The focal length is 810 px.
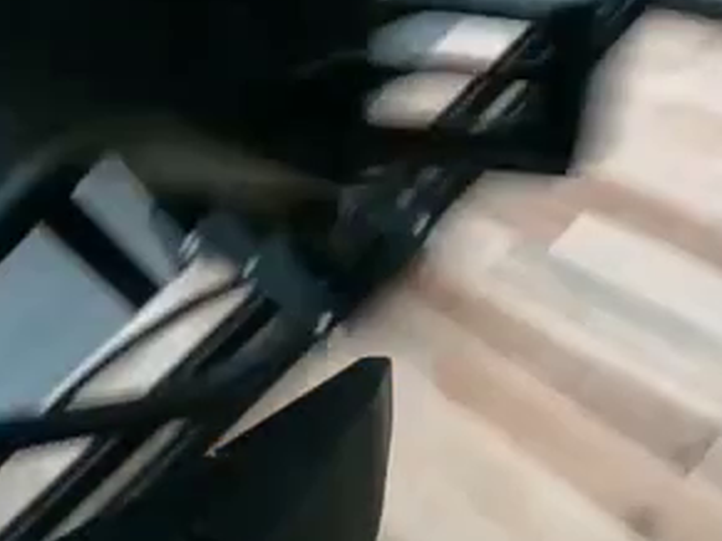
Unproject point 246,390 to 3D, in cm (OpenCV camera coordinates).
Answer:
(-8.2, 9.0, 62.5)

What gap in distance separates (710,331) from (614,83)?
0.279 m

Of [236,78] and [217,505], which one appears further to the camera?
[236,78]

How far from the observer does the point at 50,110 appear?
0.083 metres

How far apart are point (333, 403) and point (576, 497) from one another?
1.360 feet

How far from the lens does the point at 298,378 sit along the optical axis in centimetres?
62.7

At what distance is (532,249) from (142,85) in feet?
1.779

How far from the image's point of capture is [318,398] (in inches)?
3.63

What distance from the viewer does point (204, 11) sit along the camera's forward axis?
0.307 feet

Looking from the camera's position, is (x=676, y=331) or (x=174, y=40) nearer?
(x=174, y=40)

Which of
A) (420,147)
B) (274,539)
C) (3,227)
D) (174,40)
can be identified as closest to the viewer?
(274,539)

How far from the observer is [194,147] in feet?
0.309

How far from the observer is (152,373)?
2.281 ft

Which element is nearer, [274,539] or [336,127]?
[274,539]

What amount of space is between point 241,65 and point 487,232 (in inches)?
21.64

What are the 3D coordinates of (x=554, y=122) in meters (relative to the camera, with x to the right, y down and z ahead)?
(0.028, -0.021, 0.113)

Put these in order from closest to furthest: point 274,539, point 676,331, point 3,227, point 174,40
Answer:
point 274,539 < point 174,40 < point 676,331 < point 3,227

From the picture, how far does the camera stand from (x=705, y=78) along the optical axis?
63.1 centimetres

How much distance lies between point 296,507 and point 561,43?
72 mm

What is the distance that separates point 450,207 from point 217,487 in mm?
611

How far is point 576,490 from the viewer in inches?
18.42

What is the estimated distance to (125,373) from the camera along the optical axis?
2.337ft

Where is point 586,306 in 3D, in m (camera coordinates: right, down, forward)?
(0.158, 0.025, 0.546)
